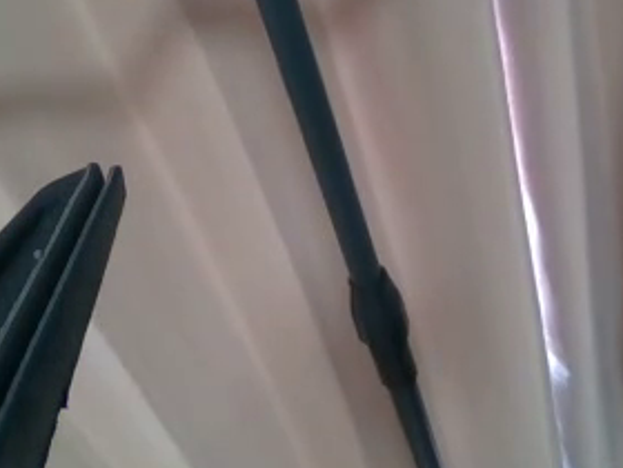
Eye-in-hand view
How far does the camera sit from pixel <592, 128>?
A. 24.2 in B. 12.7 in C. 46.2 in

A. 24.2 in

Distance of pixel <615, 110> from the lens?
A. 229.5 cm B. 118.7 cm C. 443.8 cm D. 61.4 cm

D. 61.4 cm

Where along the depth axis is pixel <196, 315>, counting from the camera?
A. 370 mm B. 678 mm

B. 678 mm

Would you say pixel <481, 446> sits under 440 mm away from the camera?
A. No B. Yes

A. No

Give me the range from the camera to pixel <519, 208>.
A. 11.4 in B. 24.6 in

B. 24.6 in

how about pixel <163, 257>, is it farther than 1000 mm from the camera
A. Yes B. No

B. No

